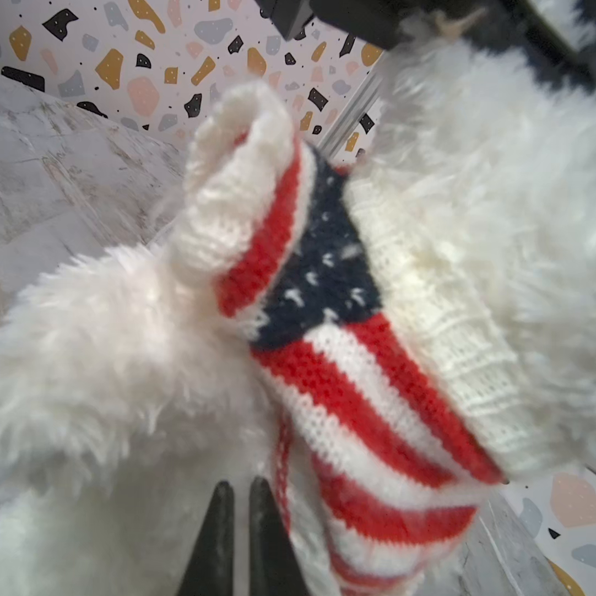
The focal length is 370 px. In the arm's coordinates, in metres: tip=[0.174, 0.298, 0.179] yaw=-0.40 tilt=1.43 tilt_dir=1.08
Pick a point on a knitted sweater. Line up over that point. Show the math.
Knitted sweater: at (381, 353)
Where the gripper would land: (238, 498)
Offset right in the image ≈ 0.006 m
Offset up in the image ≈ 0.010 m
Image right, in the arm's axes = (cos(yaw), sin(yaw)) = (cos(-0.40), sin(-0.40)) = (0.921, -0.389)
Image up, in the arm's axes = (-sin(yaw), cos(yaw)) = (0.389, 0.921)
Move = offset right × image right + offset up × image up = 0.006 × (0.921, -0.389) + 0.010 × (0.389, 0.921) = (0.009, 0.007) m
New position = tip + move = (0.174, 0.298) + (0.009, 0.007) = (0.183, 0.305) m
Length of the move = √(0.009² + 0.007²) = 0.011 m
Lined up to begin with (within 0.02 m)? 0.011 < 0.02, so yes
